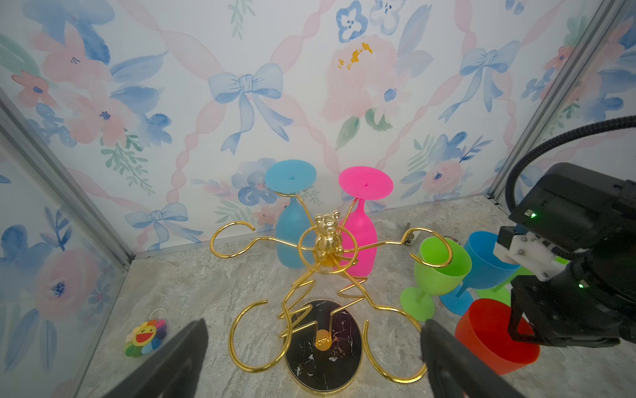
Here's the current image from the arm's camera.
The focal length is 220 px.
Which side of centre would the green cup at 438,281 appear on in a copy of this photo wrongly mirrored left-to-right twice, right or left? Return JSON.
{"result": "right"}
Sweeping left in the camera image, does the gripper travel away from or toward the red cup at 482,326? Return JSON.
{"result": "away from"}
Which side of the image centre is crowded by the green cup at 438,281, left or right? Return JSON.
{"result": "right"}
